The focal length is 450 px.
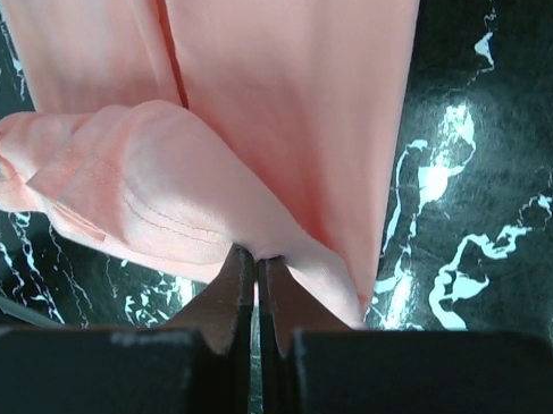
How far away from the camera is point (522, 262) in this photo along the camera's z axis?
0.685ft

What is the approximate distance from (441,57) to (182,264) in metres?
0.129

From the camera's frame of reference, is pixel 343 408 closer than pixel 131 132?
Yes

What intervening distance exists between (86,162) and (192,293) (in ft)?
0.546

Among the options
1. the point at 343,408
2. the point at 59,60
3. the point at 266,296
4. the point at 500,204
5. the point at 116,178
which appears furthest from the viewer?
the point at 59,60

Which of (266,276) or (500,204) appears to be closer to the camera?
(266,276)

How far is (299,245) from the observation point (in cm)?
15.4

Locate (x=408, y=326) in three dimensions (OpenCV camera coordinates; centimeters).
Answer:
(7.5, 6.8, 25.8)

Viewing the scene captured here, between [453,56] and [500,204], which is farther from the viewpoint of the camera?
[500,204]

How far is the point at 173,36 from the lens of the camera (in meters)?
0.206

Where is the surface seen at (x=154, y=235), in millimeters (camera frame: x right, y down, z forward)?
(-45, 11, 165)

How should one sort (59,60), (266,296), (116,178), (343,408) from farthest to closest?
(59,60), (116,178), (266,296), (343,408)

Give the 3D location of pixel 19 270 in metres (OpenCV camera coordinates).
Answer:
(-0.240, 0.059, 0.407)

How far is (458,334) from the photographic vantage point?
35 millimetres

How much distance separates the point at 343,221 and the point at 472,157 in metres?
0.067

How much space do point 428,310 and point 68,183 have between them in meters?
0.192

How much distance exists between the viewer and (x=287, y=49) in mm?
190

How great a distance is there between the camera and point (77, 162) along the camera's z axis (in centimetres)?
18.1

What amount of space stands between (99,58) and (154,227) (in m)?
0.122

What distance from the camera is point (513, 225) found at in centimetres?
20.0

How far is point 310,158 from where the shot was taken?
0.213 metres

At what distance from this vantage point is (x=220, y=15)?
194mm

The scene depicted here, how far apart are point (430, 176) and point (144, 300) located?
244mm
